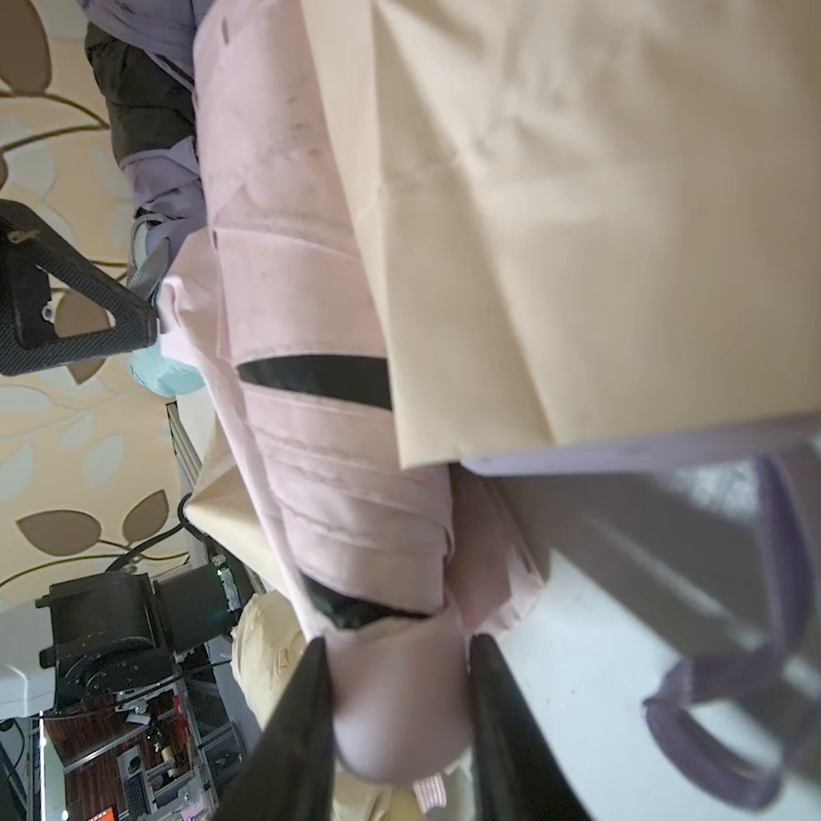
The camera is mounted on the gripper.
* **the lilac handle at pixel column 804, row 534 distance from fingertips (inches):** 2.9
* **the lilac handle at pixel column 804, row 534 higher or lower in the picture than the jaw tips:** higher
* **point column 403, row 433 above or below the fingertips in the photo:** above
